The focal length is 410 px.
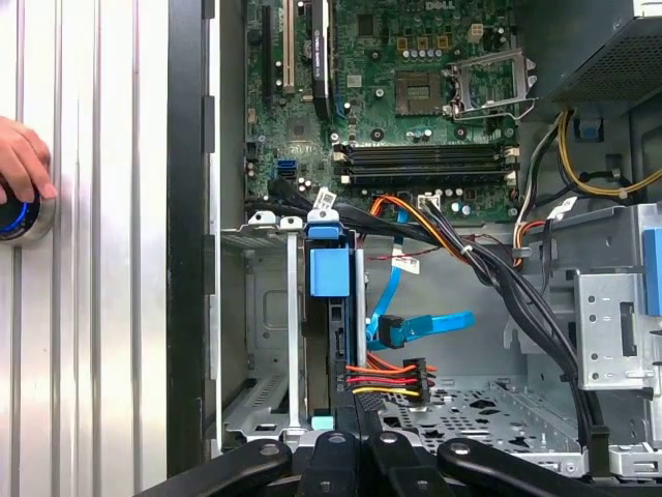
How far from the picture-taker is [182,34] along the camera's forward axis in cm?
22.0

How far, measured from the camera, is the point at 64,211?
0.400 m

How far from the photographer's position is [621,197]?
313 millimetres

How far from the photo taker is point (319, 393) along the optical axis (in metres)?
0.227

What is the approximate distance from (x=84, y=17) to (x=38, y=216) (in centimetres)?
20.8

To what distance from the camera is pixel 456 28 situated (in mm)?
373

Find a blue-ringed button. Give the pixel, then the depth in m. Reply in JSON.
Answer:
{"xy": [16, 220], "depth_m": 0.372}

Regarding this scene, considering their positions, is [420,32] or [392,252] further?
[420,32]

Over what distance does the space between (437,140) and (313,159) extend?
0.112m

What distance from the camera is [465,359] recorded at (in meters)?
0.376

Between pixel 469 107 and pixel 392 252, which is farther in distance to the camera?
pixel 469 107

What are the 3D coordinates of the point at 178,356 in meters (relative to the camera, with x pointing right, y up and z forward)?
(-0.077, -0.053, 0.210)

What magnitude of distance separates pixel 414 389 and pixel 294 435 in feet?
0.231

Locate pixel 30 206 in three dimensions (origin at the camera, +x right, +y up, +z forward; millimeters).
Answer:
(-276, 43, 375)

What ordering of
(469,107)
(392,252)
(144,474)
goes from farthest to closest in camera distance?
1. (144,474)
2. (469,107)
3. (392,252)

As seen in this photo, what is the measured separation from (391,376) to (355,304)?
44 millimetres

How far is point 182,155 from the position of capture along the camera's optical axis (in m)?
0.216

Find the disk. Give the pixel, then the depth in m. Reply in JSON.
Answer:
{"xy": [333, 353], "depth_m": 0.229}

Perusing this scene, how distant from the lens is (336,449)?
107 mm
